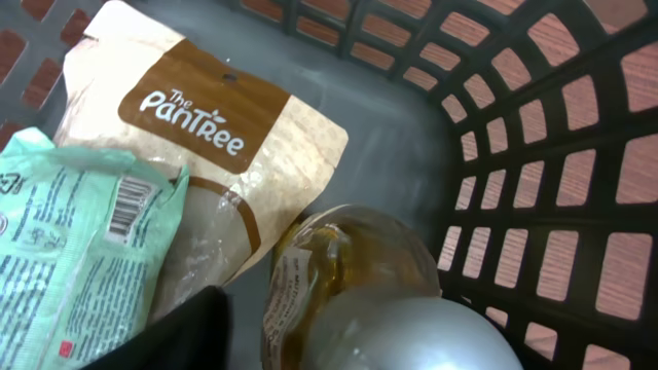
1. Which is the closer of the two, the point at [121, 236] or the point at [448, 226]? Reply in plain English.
The point at [121, 236] is closer.
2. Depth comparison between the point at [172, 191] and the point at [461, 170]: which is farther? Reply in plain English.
My answer is the point at [461, 170].
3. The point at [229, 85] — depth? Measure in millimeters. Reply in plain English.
Close to 182 millimetres.
